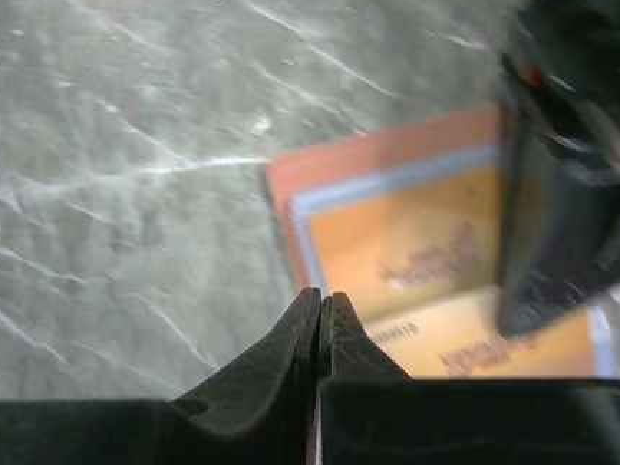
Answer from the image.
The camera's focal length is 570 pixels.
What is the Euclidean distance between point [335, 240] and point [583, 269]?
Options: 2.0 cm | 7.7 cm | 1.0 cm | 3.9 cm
7.7 cm
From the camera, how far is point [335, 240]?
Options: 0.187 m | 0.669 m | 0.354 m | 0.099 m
0.187 m
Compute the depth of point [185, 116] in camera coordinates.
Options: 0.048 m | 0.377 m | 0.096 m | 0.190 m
0.190 m
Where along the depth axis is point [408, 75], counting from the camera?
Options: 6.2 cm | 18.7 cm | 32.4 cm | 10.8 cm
18.7 cm
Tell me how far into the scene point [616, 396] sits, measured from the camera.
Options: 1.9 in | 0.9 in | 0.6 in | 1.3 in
1.3 in
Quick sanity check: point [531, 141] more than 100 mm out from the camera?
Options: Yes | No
Yes
